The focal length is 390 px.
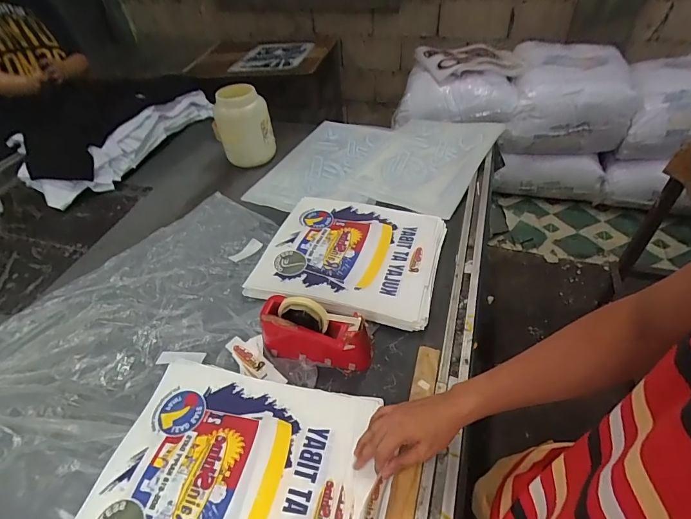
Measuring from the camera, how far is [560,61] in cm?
163.2

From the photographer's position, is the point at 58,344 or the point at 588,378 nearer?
the point at 588,378

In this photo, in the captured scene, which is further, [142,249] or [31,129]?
[31,129]

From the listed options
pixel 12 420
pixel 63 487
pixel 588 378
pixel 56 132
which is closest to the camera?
pixel 588 378

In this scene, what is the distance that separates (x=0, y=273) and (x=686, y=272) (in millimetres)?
1416

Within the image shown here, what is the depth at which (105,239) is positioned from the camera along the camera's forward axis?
3.468 ft

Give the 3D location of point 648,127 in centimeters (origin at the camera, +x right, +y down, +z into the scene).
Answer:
(124.4, -54.0, 158.0)

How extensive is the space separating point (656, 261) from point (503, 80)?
1105 mm

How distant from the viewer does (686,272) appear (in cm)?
37.6

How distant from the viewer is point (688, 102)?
4.910 ft

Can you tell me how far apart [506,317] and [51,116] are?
1.860 m

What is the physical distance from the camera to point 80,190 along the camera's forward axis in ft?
4.146

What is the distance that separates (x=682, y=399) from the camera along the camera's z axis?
0.283m

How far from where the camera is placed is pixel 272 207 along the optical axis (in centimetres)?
112.4

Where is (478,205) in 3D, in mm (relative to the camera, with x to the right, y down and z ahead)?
(335, -135, 971)

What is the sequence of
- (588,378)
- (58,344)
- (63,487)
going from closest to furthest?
(588,378) → (63,487) → (58,344)

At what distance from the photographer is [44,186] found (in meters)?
1.273

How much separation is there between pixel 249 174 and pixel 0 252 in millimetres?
733

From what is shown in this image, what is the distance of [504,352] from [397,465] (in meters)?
1.246

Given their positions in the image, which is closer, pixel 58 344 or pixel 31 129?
pixel 58 344

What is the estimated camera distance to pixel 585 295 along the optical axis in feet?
5.539

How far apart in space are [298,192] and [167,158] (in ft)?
1.977

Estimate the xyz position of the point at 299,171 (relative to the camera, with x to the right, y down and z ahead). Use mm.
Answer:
(-145, -277, 1213)
